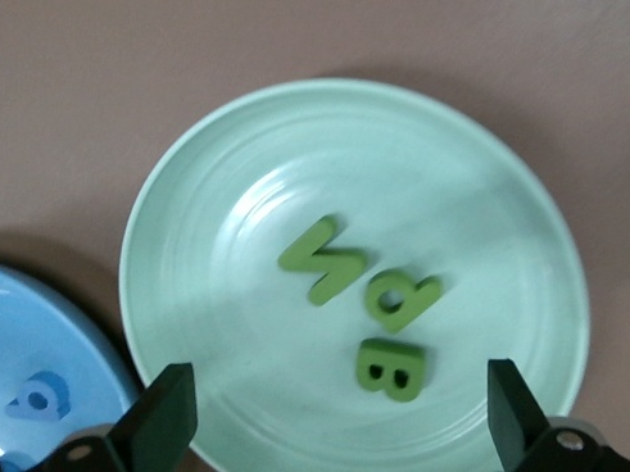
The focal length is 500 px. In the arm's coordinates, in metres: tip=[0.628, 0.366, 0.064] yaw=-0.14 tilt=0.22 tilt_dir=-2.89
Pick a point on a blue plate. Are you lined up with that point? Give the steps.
Blue plate: pixel (44, 376)
Where the gripper would land: (377, 295)
Gap right in the picture ≈ -0.182 m
Gap up in the picture ≈ -0.060 m
Picture right, in the arm's axes = (cos(yaw), sin(yaw)) = (cos(-0.14), sin(-0.14)) = (0.990, -0.140)
Picture up, in the arm's axes = (-sin(yaw), cos(yaw)) = (0.140, 0.990)
Move = gap right * picture right + gap up * picture up = -0.182 * (0.990, -0.140) + (-0.060) * (0.140, 0.990) = (-0.189, -0.034) m
Goal = tip + move = (0.628, 0.366) + (-0.189, -0.034) = (0.439, 0.332) m
Length of the move = sqrt((-0.189)^2 + (-0.034)^2) = 0.192 m
Lined up (within 0.02 m)? 0.192 >= 0.02, so no
